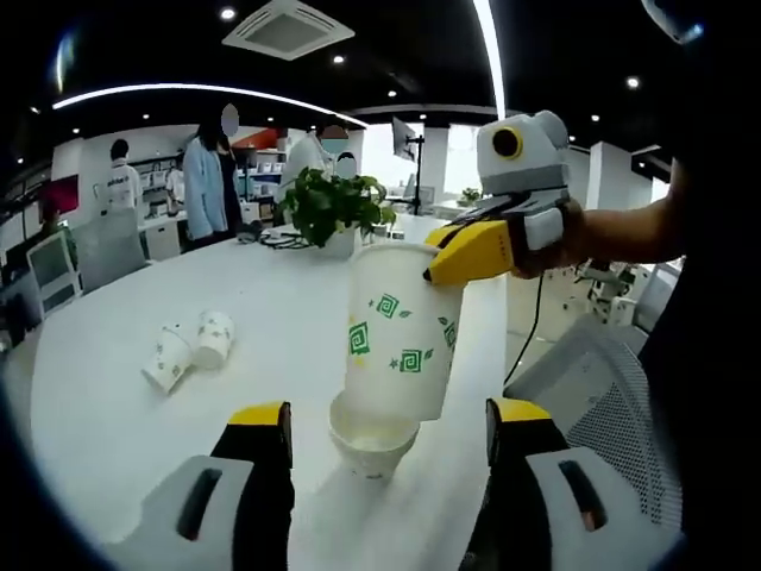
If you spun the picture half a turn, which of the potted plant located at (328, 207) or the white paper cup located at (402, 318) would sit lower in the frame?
the potted plant
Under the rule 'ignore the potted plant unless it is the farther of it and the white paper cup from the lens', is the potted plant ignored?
no
